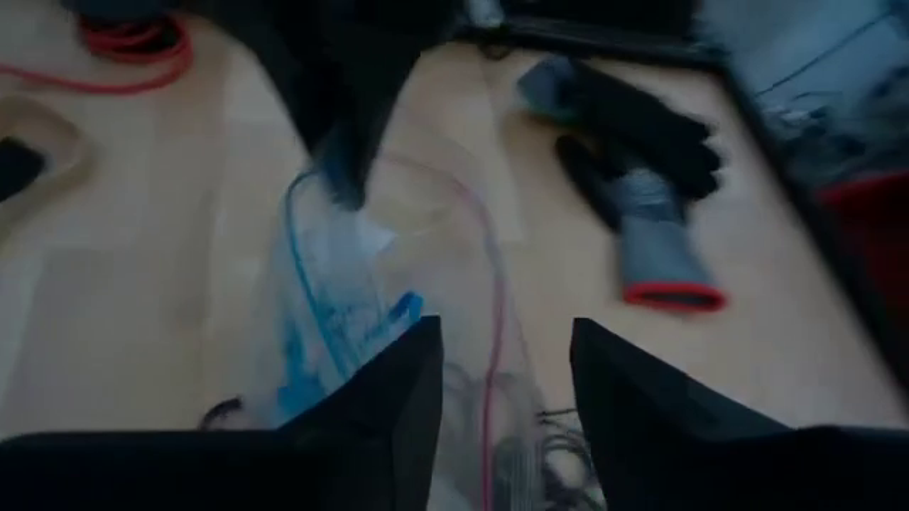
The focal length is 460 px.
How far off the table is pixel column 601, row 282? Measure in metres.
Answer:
0.000 m
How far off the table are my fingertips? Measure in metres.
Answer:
0.180 m
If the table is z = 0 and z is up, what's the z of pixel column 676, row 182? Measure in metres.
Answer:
0.016 m
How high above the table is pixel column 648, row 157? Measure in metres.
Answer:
0.021 m
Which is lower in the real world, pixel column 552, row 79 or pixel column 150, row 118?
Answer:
pixel column 150, row 118
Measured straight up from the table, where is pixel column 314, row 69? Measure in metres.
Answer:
0.180 m
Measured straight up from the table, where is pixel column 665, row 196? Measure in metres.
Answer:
0.017 m
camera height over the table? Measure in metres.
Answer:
0.278 m
